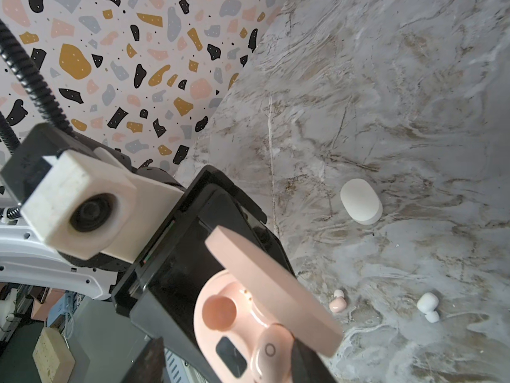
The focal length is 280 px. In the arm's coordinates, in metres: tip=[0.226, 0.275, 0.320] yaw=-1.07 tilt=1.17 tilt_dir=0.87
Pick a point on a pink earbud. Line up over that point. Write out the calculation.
Pink earbud: pixel (270, 361)
Spot straight below the gripper: (261, 355)
Gap right in the picture ~ 0.002 m
Gap up in the picture ~ -0.002 m
Picture right, in the arm's axes = (cos(yaw), sin(yaw)) = (cos(-1.07), sin(-1.07)) = (0.480, -0.877)
Picture up, in the arm's axes = (-sin(yaw), cos(yaw)) = (0.877, 0.480)
Move = gap right * picture right + gap up * picture up = 0.002 * (0.480, -0.877) + (-0.002) * (0.877, 0.480) = (-0.001, -0.003) m
Target = tip + move = (0.226, 0.275) + (-0.001, -0.003) = (0.225, 0.272) m
Distance to move = sqrt((-0.001)**2 + (-0.003)**2) = 0.003 m
Lined up before moving (within 0.02 m)? 0.003 < 0.02, so yes
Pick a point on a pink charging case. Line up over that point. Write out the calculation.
Pink charging case: pixel (270, 299)
Spot straight below the gripper: (261, 355)
Gap right in the picture ~ 0.021 m
Gap up in the picture ~ 0.013 m
Picture right, in the arm's axes = (cos(yaw), sin(yaw)) = (cos(-1.07), sin(-1.07)) = (0.480, -0.877)
Picture up, in the arm's axes = (-sin(yaw), cos(yaw)) = (0.877, 0.480)
Move = gap right * picture right + gap up * picture up = 0.021 * (0.480, -0.877) + 0.013 * (0.877, 0.480) = (0.021, -0.012) m
Target = tip + move = (0.226, 0.275) + (0.021, -0.012) = (0.247, 0.263) m
Distance to move = sqrt(0.021**2 + (-0.012)**2) = 0.024 m
Lined up before moving (within 0.02 m)? 0.024 >= 0.02, so no
